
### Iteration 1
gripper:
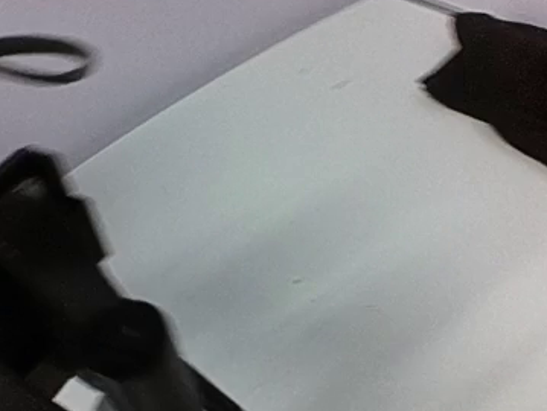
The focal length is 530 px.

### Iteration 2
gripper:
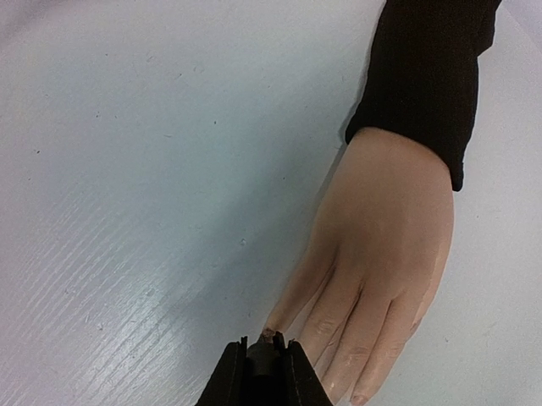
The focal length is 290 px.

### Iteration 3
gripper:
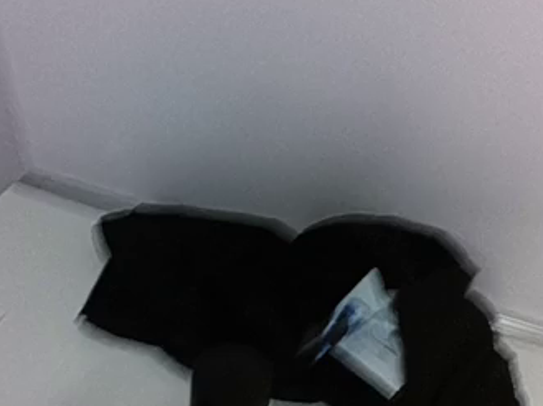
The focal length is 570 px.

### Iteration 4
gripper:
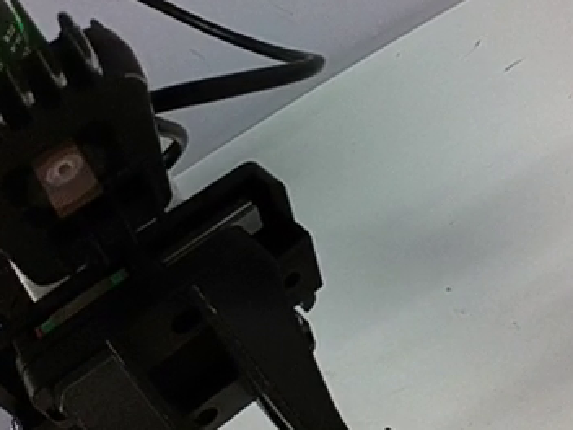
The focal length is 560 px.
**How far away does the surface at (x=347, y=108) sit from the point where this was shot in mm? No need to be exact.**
620 mm

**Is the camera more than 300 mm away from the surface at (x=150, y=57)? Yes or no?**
yes

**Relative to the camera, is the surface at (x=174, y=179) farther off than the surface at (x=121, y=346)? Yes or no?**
yes

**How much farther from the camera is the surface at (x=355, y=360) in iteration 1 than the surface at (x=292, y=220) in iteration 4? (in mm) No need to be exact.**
162 mm

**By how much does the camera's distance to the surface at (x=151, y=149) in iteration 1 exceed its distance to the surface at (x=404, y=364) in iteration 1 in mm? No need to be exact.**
264 mm

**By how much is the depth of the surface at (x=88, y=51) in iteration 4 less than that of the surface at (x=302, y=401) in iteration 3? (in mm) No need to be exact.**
362 mm

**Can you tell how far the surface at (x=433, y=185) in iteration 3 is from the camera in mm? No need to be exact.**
527 mm

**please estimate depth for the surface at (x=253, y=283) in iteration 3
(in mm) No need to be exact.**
490 mm

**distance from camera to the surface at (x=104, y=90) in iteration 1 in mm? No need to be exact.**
609 mm

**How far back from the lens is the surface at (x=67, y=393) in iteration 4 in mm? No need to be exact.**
121 mm

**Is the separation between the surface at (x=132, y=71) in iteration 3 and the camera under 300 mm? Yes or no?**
no

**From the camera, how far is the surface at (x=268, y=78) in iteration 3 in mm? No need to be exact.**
543 mm

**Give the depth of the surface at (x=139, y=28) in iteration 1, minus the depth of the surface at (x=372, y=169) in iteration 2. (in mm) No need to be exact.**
464 mm

